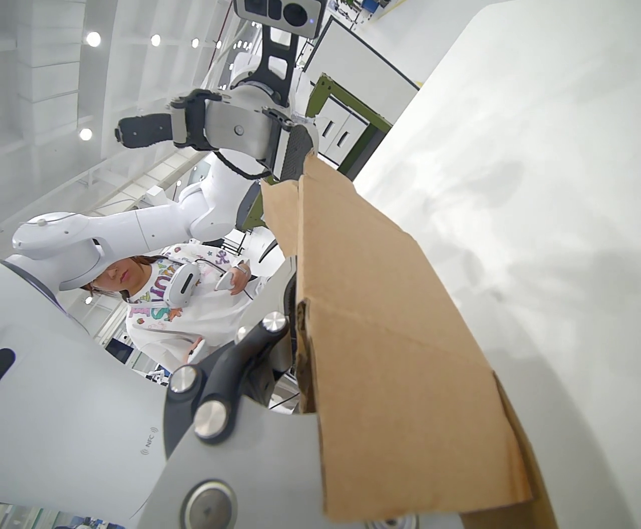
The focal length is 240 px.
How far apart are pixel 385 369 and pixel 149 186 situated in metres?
5.740

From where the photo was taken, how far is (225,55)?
4.670m

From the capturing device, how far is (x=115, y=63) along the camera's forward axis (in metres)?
3.311

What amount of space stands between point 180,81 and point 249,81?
5902mm

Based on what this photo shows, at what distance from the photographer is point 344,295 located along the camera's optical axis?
72 mm

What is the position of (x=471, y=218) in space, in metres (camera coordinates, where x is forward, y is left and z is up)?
(0.242, -0.159, 0.029)

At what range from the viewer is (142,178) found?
4564 millimetres

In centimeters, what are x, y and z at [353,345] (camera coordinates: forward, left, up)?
(6.1, -0.9, -2.6)

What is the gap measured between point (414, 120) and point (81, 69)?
498.7cm

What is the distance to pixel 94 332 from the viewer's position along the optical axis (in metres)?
3.512

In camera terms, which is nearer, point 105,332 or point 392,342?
point 392,342

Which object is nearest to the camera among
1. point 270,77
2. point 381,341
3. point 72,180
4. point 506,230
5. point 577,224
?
point 381,341

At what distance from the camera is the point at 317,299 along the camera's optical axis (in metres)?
0.065

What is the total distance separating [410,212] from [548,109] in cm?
17.4

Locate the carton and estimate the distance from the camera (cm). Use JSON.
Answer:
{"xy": [380, 325], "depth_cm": 7.1}

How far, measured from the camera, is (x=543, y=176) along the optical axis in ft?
0.623

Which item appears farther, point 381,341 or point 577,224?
point 577,224

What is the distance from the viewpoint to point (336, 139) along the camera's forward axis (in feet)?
4.779
